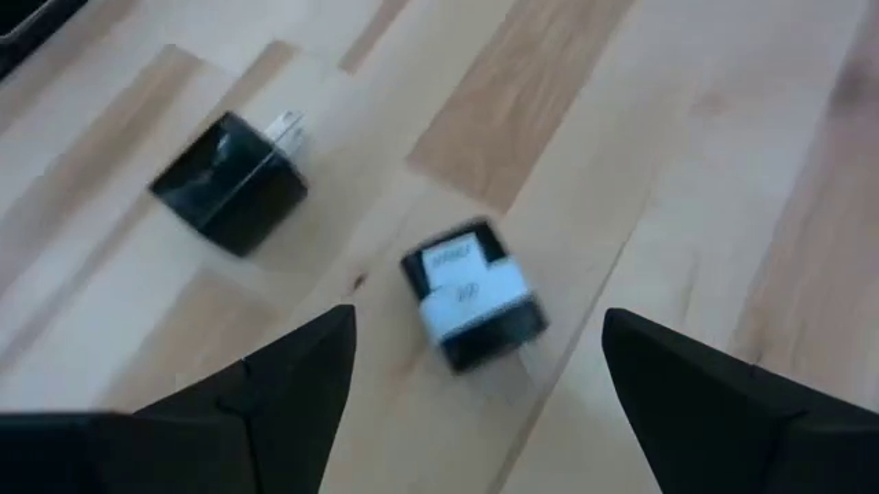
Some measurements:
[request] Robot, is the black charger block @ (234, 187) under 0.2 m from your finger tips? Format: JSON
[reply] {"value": true}
